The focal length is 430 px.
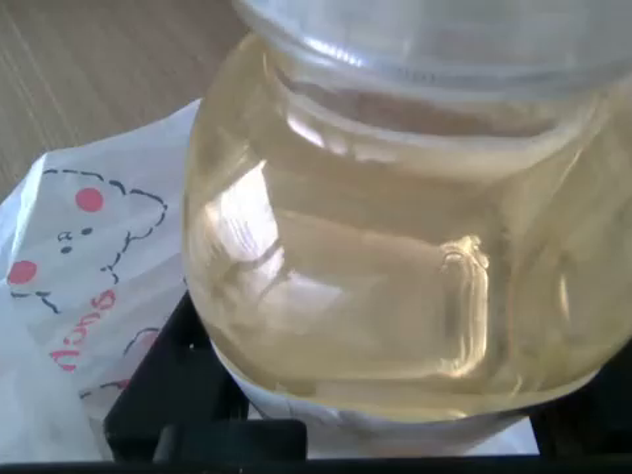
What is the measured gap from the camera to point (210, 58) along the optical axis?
1.294ft

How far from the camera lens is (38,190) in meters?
0.167

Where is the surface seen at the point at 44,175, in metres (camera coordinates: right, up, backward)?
(-0.103, 0.023, -0.167)

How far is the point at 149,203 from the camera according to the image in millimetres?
207

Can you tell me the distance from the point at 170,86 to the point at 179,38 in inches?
2.64

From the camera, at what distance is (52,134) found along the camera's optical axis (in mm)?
345

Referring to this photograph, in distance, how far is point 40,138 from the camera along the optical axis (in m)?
0.344

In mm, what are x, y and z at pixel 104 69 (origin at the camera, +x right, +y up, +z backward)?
(-186, 149, -387)

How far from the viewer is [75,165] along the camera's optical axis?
17.7 centimetres

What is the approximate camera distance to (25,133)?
0.346m

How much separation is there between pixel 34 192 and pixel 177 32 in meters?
0.307

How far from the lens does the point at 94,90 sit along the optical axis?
0.373m

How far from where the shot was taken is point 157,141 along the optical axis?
203 mm

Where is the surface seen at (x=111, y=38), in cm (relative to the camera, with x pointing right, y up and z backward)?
(-19.1, 18.6, -40.9)
